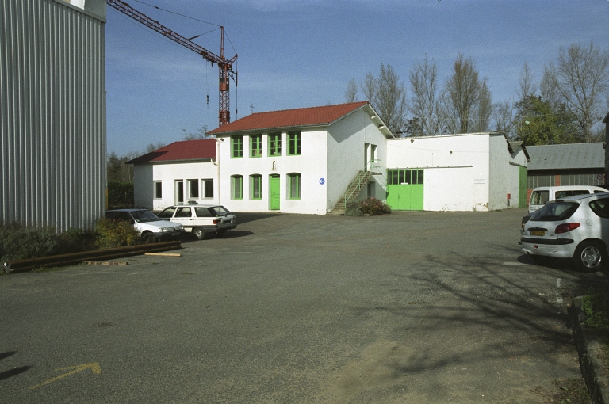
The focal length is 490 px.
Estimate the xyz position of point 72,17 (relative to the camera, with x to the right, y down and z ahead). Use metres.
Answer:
(-7.62, -6.06, 16.06)

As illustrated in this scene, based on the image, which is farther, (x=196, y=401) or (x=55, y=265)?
(x=55, y=265)

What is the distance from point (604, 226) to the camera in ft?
34.1

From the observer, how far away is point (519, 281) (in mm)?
9703

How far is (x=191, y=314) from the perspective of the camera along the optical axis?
24.3ft

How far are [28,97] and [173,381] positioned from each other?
1292 cm

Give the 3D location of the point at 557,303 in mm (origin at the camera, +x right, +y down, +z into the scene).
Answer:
(4089, 1645, 7887)

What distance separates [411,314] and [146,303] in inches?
172

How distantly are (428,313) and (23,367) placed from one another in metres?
5.32

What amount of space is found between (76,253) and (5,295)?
4.57m

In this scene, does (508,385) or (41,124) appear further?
(41,124)

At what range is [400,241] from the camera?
18062 mm

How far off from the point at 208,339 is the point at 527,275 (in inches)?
287

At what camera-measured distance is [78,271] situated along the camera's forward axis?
12.3 m

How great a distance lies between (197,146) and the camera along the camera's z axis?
4247 cm

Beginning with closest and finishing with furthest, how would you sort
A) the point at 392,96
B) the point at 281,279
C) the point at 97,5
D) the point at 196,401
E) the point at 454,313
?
the point at 196,401 → the point at 454,313 → the point at 281,279 → the point at 97,5 → the point at 392,96

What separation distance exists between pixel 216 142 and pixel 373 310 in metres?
33.9

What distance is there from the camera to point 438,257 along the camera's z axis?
13344 millimetres

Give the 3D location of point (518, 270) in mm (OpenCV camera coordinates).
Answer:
(4800, 1541, 10977)

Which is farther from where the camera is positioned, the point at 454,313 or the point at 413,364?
the point at 454,313

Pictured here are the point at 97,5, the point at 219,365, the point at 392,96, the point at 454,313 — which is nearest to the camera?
the point at 219,365

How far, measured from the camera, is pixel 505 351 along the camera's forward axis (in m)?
5.65

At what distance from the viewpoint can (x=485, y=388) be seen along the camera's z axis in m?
4.61
